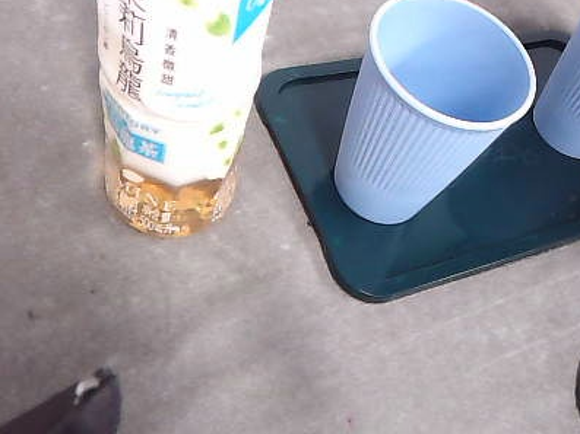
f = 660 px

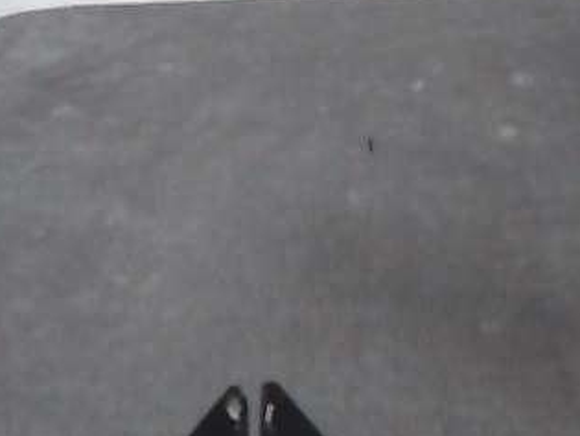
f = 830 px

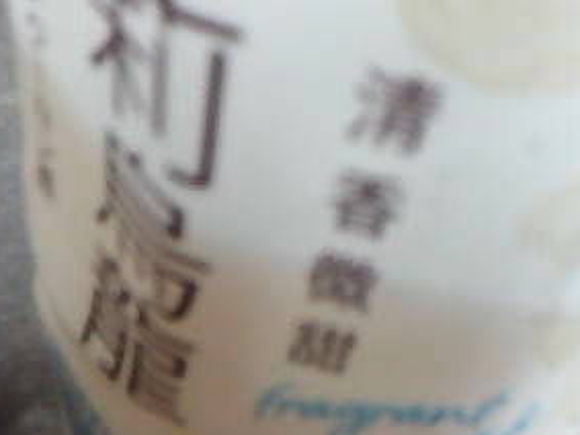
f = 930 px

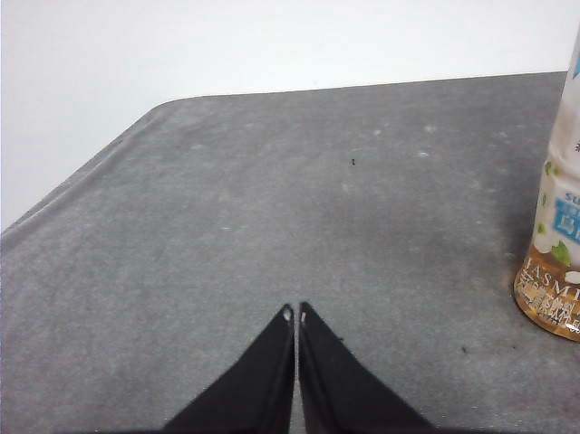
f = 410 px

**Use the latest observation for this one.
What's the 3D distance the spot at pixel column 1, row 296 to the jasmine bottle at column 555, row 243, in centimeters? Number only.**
39.6

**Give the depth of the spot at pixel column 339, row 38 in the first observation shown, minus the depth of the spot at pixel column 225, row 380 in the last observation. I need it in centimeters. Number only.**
37.2

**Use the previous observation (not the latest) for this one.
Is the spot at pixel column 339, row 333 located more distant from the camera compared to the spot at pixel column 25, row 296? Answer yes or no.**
no

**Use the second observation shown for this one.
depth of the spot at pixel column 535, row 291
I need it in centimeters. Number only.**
35.6

